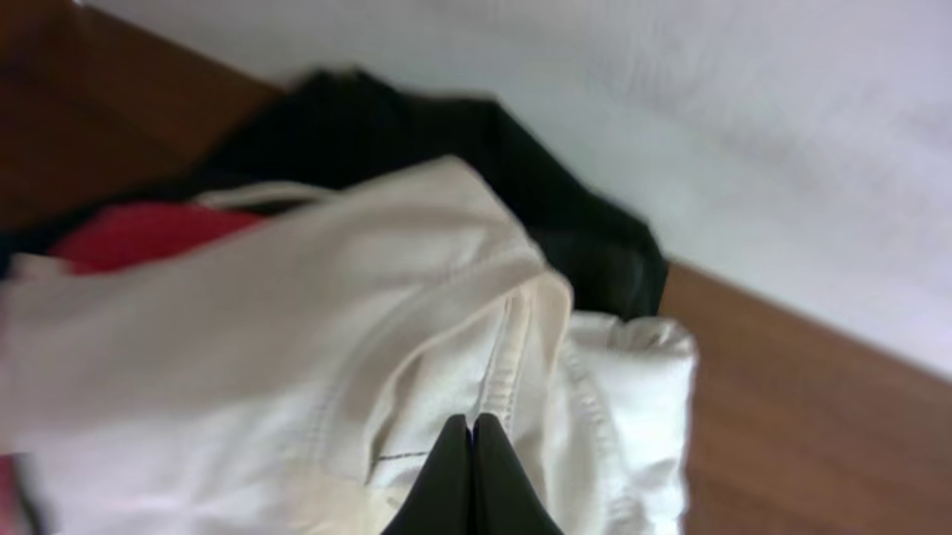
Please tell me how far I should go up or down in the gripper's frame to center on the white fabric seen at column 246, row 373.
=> 28 millimetres down
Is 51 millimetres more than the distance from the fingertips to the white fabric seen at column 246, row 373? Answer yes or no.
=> no
